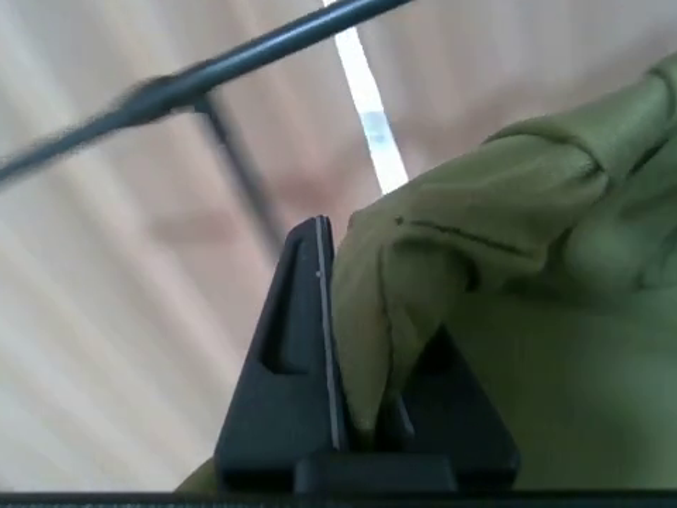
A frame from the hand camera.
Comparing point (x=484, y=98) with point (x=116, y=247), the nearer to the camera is point (x=484, y=98).
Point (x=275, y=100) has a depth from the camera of 0.64 m.
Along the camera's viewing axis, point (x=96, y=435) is 1.09 m out.
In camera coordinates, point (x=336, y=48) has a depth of 0.58 m.
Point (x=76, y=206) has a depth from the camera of 0.73 m.
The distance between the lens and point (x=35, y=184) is 0.70 m.
